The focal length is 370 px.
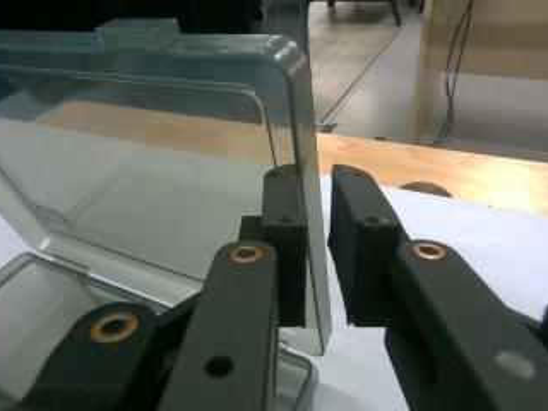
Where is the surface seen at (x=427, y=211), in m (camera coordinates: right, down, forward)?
(0.116, 0.005, 0.277)

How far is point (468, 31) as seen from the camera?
1189 millimetres

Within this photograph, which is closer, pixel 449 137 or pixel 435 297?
pixel 435 297

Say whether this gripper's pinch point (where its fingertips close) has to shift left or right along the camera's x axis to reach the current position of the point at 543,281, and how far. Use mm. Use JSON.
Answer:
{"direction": "right", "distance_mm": 149}

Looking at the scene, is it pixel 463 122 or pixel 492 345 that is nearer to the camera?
pixel 492 345

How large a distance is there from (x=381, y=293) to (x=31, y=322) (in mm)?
193

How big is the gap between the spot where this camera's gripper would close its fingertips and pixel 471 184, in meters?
0.270

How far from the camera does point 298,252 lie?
2.94 inches

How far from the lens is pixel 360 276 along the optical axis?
0.078m

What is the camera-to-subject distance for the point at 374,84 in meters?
2.094

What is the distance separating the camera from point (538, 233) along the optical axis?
0.245m

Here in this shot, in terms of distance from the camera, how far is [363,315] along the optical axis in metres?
0.081

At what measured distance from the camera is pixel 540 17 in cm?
107.8

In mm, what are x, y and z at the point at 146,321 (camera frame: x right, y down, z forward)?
(-20, 18, 59)

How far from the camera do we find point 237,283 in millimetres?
60

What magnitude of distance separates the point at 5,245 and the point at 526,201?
0.428 m

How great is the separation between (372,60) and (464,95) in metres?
0.718

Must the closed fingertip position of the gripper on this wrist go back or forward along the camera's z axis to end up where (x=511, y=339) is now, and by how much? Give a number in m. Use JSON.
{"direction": "back", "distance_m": 0.063}

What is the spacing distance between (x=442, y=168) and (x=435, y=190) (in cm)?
3.6

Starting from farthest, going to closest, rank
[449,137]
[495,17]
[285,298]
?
[449,137] → [495,17] → [285,298]

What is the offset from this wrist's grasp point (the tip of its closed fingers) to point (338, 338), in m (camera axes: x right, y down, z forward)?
(0.023, 0.069, 0.097)

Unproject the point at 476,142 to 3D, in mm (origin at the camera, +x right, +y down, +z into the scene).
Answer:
(863, -266, 1543)

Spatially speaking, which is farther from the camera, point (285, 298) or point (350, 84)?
point (350, 84)

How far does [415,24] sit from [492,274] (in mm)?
3165

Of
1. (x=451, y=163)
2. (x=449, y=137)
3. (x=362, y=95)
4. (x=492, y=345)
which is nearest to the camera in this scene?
(x=492, y=345)

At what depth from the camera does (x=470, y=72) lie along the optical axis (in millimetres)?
1261

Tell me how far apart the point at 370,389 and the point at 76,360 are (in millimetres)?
169
